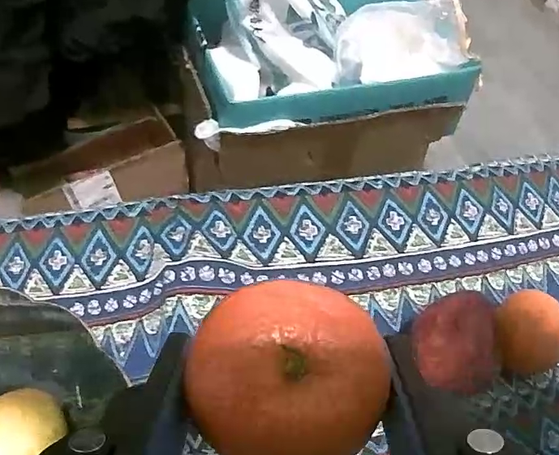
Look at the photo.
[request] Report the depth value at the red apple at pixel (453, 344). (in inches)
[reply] 11.1 in
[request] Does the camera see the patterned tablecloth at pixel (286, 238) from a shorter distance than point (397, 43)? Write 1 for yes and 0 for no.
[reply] 1
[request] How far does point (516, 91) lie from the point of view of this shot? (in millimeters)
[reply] 1209 mm
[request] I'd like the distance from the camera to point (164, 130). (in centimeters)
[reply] 76.4 cm
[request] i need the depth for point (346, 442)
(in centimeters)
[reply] 8.9 cm
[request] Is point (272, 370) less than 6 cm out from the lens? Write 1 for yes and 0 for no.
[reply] 0
